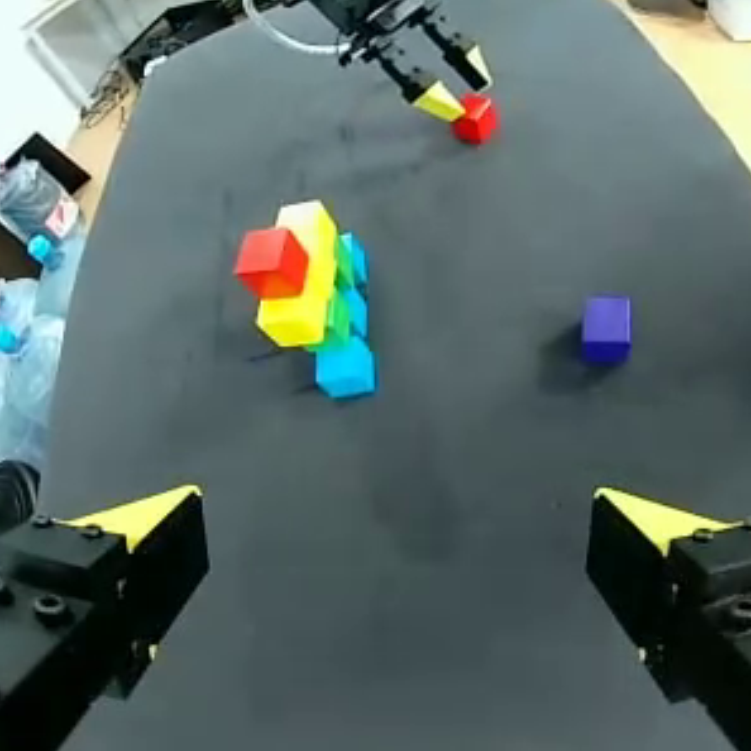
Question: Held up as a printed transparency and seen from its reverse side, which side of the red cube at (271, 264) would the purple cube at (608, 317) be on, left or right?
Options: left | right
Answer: left

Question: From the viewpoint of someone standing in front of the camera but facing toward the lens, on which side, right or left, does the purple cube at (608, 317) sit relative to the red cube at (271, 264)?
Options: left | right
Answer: left

